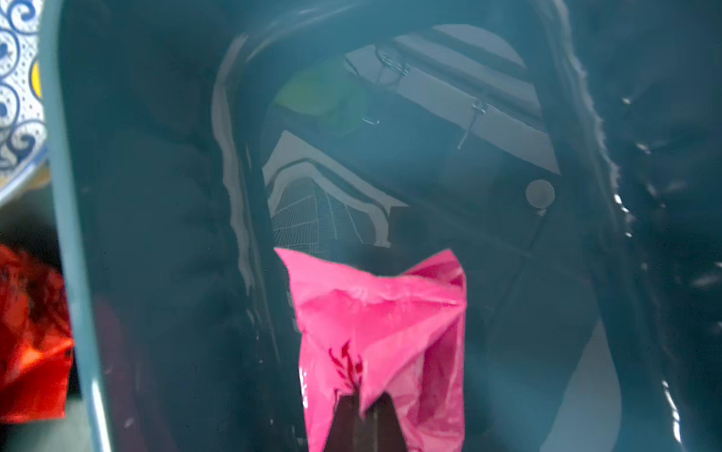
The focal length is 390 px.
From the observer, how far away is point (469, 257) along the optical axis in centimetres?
14.6

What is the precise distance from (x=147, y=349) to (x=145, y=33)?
9.0cm

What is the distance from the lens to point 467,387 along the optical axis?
5.78 inches

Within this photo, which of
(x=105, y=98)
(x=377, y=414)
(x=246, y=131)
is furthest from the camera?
(x=246, y=131)

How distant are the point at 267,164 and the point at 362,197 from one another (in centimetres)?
4.0

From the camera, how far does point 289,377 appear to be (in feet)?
0.503

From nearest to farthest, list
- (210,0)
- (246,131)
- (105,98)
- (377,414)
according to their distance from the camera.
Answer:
(377,414) < (105,98) < (210,0) < (246,131)

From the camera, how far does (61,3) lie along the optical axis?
0.294 ft

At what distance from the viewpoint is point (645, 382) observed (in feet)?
0.469

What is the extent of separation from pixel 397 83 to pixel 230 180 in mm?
74

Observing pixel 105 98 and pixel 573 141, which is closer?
pixel 105 98

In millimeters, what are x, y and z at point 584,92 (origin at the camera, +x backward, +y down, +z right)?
(-140, -44, 79)

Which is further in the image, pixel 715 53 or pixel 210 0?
pixel 210 0

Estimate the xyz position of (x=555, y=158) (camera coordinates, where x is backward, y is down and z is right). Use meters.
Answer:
(-0.142, -0.023, 0.069)

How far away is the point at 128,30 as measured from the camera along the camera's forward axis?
110 mm

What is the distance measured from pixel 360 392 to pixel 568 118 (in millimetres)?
118

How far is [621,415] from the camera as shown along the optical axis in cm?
14.4

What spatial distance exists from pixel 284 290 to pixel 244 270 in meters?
0.018

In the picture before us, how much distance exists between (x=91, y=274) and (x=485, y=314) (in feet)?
0.412

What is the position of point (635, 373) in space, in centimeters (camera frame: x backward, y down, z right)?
(-14.3, 4.7, 9.5)

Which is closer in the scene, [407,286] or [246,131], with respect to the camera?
[407,286]

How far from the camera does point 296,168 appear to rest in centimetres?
15.1

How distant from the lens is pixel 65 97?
0.301ft
